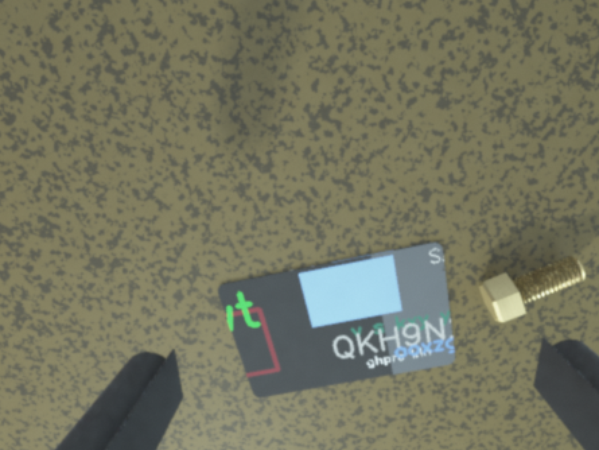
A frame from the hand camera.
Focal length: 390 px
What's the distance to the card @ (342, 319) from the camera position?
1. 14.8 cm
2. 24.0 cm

1. 14.8 cm

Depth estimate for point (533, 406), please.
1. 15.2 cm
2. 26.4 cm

1. 15.2 cm

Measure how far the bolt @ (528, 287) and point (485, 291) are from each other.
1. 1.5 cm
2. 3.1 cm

1. 1.5 cm

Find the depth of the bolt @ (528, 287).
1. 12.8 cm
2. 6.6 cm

1. 12.8 cm

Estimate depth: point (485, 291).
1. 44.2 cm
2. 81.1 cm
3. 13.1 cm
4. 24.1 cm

3. 13.1 cm

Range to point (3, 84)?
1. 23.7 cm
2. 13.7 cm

2. 13.7 cm

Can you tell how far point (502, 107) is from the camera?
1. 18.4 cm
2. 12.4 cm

2. 12.4 cm

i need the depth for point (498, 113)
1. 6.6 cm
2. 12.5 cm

2. 12.5 cm

